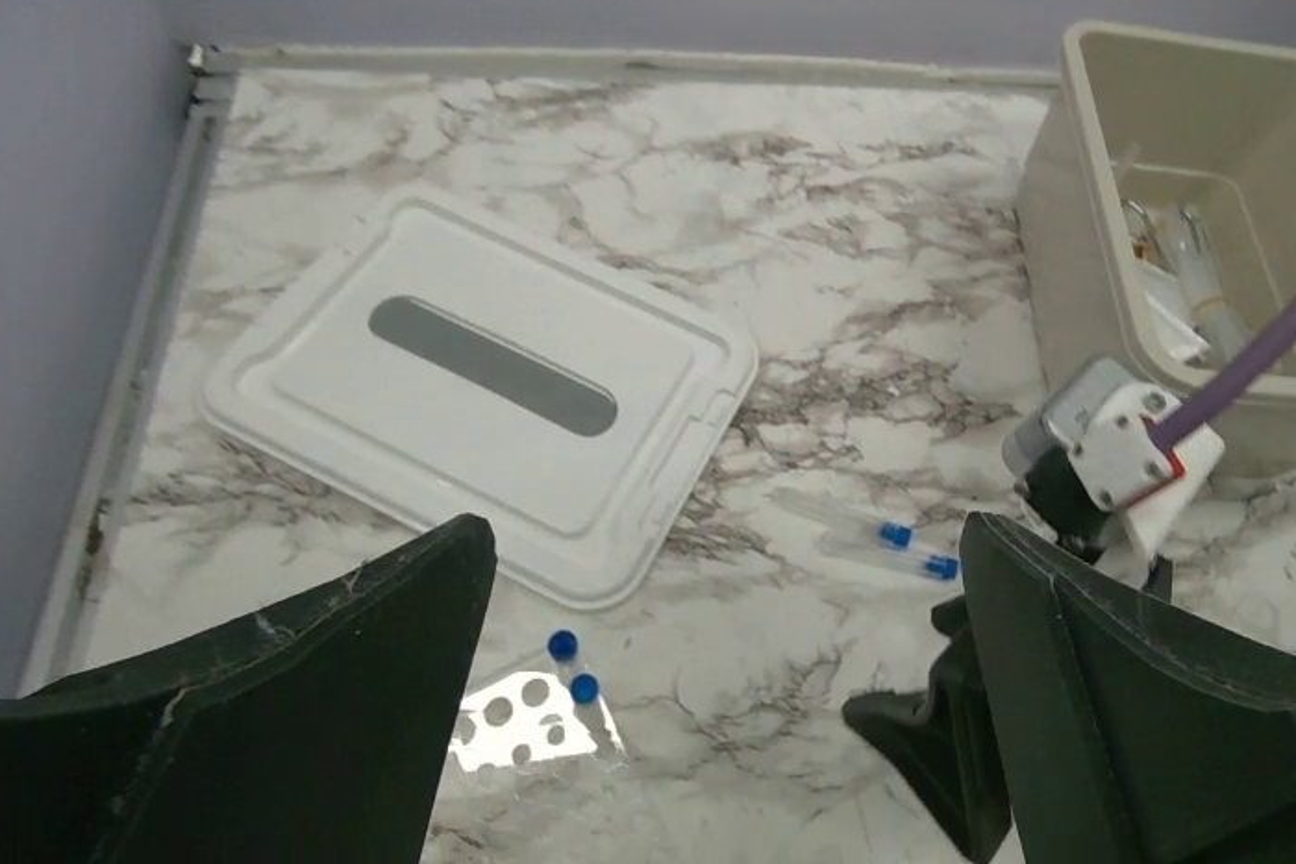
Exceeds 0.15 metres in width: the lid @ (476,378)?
Yep
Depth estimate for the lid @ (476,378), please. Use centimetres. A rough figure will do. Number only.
49
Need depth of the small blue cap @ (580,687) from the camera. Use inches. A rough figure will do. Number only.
16
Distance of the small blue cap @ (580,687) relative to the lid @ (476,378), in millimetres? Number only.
202
